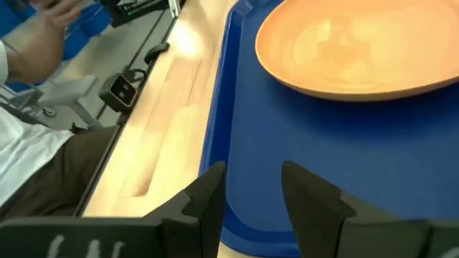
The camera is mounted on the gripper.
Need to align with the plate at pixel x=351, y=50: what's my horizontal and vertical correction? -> 11.9 centimeters right / 4.9 centimeters up
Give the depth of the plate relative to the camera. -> 24.8 centimeters
